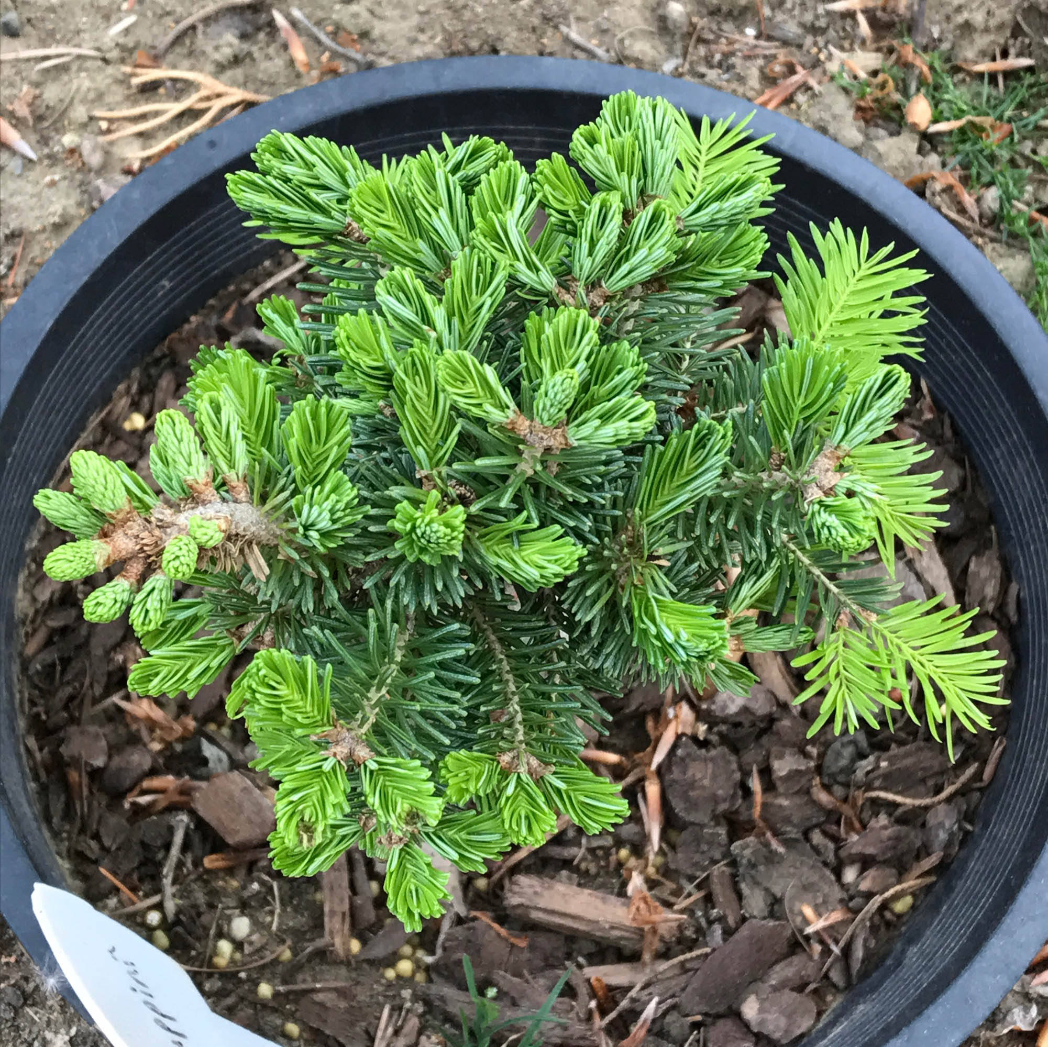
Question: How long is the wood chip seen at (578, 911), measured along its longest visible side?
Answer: around 4.6 cm

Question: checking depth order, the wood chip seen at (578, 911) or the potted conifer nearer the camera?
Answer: the potted conifer

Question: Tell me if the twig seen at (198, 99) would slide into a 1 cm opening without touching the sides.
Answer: no

